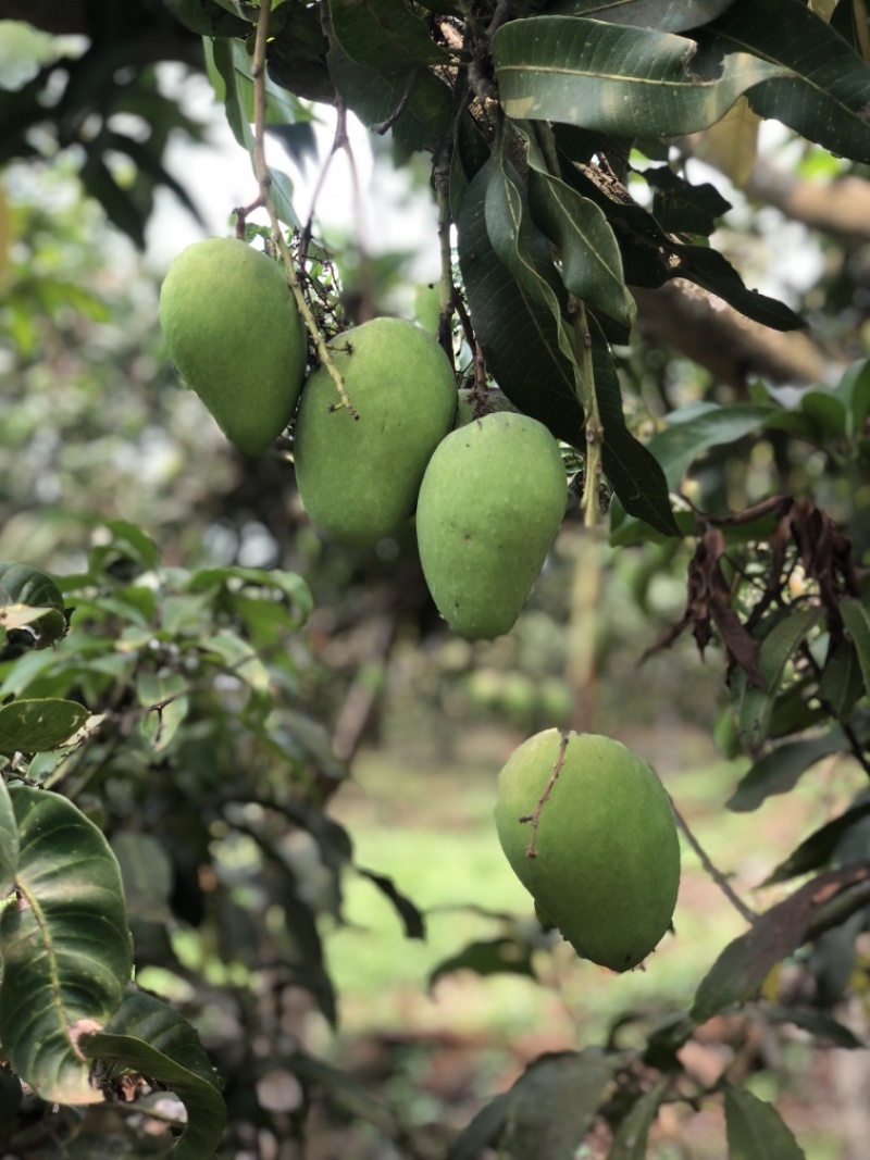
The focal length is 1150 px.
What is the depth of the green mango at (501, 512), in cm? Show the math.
Opposite edges: (535, 420), (449, 627)
Real size ≈ 11.0 cm
Size in pixels = √((535 - 449)² + (627 - 420)²) = 224 px
Depth = focal length × real size / size in pixels = 1150 × 11.0 / 224 = 56.5 cm
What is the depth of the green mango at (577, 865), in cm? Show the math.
Opposite edges: (596, 734), (596, 964)
Real size ≈ 11.6 cm
Size in pixels = 964 - 734 = 230 px
Depth = focal length × real size / size in pixels = 1150 × 11.6 / 230 = 58.0 cm
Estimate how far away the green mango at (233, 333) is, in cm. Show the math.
Opposite edges: (199, 241), (267, 448)
Real size ≈ 11.4 cm
Size in pixels = √((267 - 199)² + (448 - 241)²) = 218 px
Depth = focal length × real size / size in pixels = 1150 × 11.4 / 218 = 60.1 cm
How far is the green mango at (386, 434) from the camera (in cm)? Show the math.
Opposite edges: (374, 318), (374, 540)
Real size ≈ 11.6 cm
Size in pixels = 540 - 318 = 222 px
Depth = focal length × real size / size in pixels = 1150 × 11.6 / 222 = 60.1 cm
